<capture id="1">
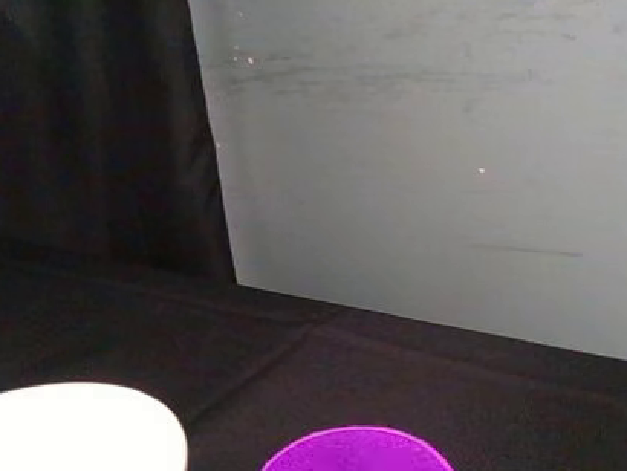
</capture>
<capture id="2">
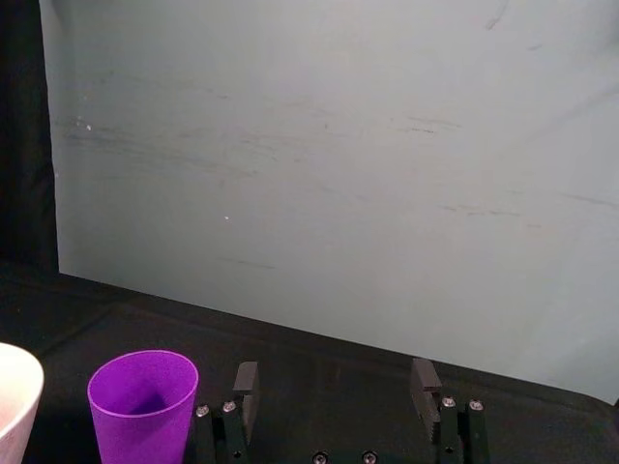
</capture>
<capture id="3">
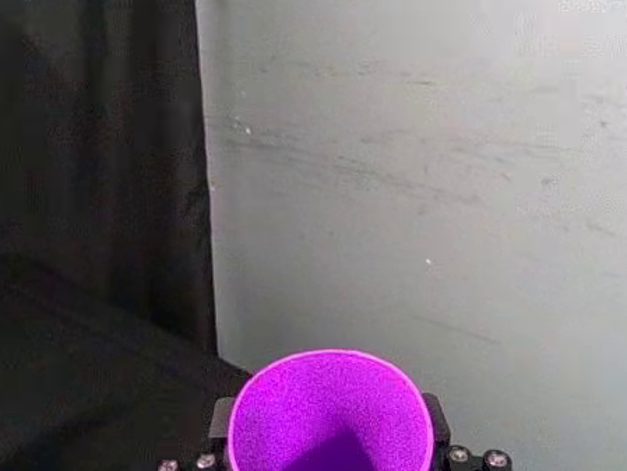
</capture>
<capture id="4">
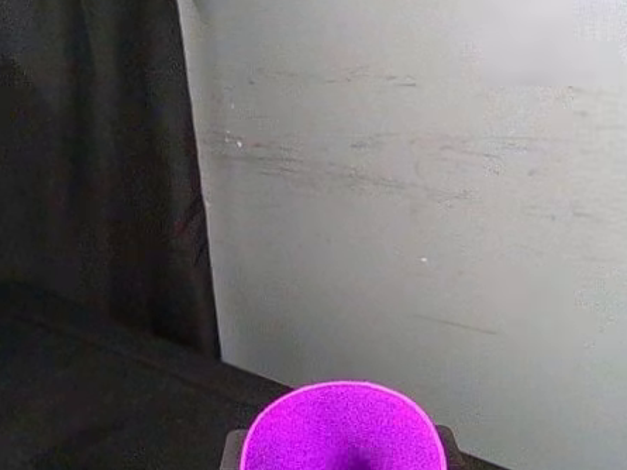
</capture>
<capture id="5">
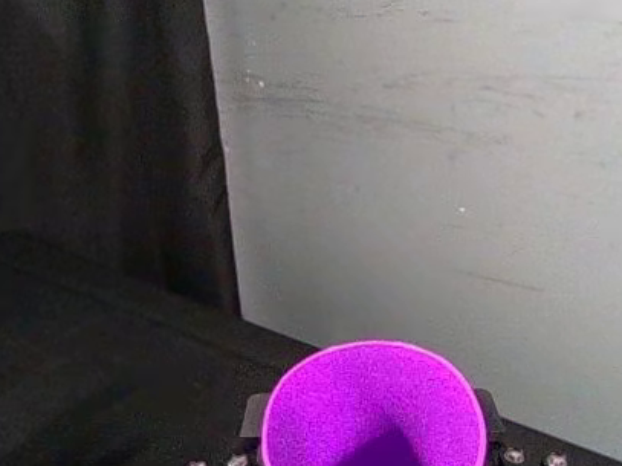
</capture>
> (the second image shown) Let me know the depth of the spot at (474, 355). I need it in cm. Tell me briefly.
Looks like 75.9 centimetres.
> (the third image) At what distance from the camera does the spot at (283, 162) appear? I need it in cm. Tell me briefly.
About 85.2 centimetres from the camera.
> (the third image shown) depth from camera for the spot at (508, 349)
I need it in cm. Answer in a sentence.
It's 73.0 centimetres away.
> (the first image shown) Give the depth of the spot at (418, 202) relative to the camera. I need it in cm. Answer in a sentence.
The camera is 74.5 centimetres from the spot at (418, 202).
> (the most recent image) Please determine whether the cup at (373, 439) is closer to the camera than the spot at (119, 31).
Yep.
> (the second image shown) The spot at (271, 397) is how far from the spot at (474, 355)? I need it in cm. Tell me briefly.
Close to 55.1 centimetres.
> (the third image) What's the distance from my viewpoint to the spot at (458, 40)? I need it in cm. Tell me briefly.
Roughly 64.5 centimetres from the viewpoint.
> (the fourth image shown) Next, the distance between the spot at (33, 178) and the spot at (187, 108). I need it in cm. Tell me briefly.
~26.6 centimetres
